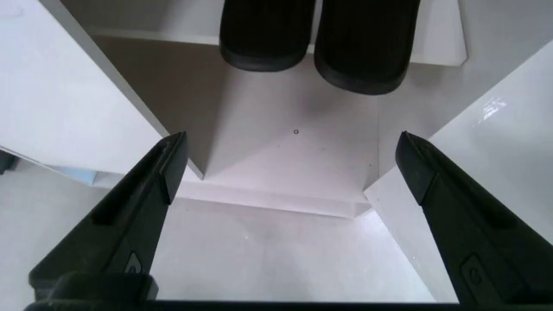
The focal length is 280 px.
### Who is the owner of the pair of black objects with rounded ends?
The photo cannot show that.

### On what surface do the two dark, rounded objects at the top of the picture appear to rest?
A white shelf

### From this vantage point, how far off is the spot at pixel (x=387, y=182)? No need to be exact. Reply in plain English.
The spot at pixel (x=387, y=182) sits about 33 cm away.

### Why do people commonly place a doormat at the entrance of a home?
A doormat lets people wipe dirt and moisture from their footwear before entering.

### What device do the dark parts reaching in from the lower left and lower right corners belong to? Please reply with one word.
Gripper

